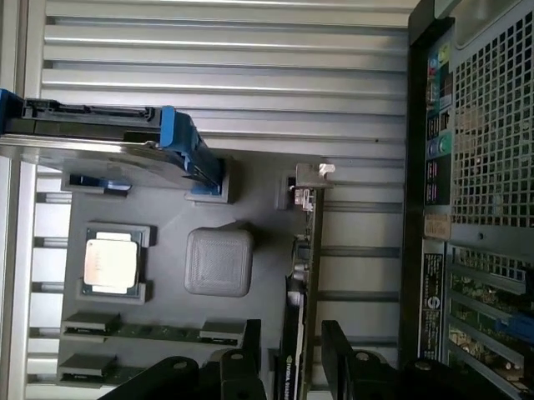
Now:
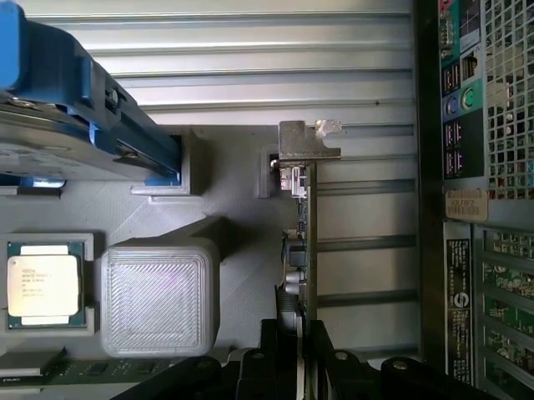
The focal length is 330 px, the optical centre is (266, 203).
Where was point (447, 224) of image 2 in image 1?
[426, 241]
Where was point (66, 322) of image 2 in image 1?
[124, 292]
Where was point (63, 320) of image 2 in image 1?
[123, 291]
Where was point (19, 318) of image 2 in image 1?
[90, 286]
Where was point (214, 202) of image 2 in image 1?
[242, 210]
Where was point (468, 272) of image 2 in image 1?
[440, 280]
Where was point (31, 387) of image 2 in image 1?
[97, 336]
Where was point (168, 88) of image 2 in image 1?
[214, 120]
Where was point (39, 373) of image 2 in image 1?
[104, 328]
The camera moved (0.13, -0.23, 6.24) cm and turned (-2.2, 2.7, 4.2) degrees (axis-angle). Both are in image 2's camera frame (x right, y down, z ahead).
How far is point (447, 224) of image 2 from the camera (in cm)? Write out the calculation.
In image 1: (426, 241)
Lens distortion: small
Corrected for the turn = (426, 241) rotated by (2.2, -2.7, -4.2) degrees = (409, 217)
Disparity in x = 409 − 447 = -38 px
Pixels from centre = 409 − 266 = 143 px
Depth = (focal length × move right − pixels from centre × move ahead) / disparity = (330 × 0.13 − 143 × 6.24) / (-38) = (42.9 − 892.32) / (-38) = -849.42 / (-38) = 22.4 cm
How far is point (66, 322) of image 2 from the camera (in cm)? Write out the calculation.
In image 1: (124, 292)
Lens distortion: small
Corrected for the turn = (124, 292) rotated by (2.2, -2.7, -4.2) degrees = (113, 291)
Disparity in x = 113 − 66 = 47 px
Pixels from centre = 113 − 266 = -153 px
Depth = (focal length × move right − pixels from centre × move ahead) / disparity = (330 × 0.13 − (-153) × 6.24) / 47 = (42.9 − (-954.72)) / 47 = 997.62 / 47 = 21.2 cm
